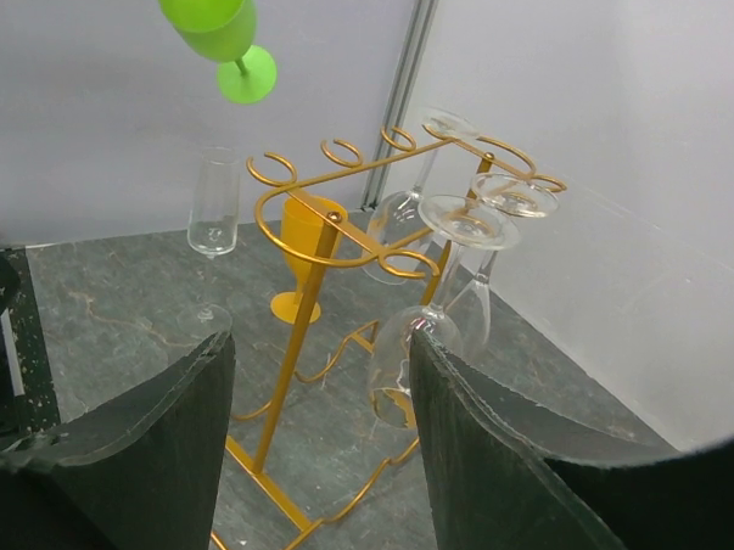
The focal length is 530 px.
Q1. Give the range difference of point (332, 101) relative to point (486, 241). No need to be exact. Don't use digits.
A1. twenty-six inches

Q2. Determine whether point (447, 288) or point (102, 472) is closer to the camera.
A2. point (102, 472)

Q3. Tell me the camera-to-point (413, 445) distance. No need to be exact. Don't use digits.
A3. twenty-four inches

